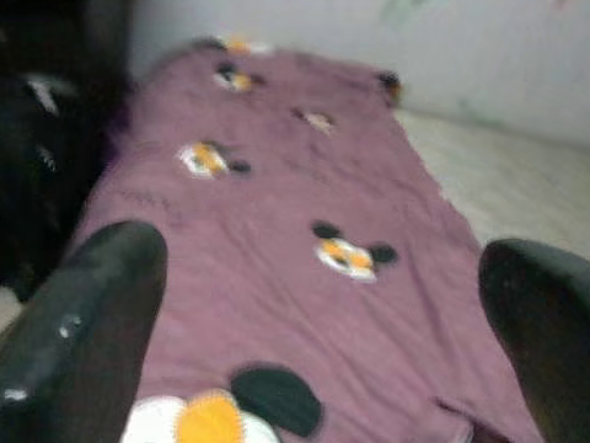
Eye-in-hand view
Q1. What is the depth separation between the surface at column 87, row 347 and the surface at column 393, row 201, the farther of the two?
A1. approx. 33.9 inches

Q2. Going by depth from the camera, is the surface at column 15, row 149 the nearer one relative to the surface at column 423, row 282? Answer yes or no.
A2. no

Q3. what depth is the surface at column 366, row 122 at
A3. approx. 48.1 inches

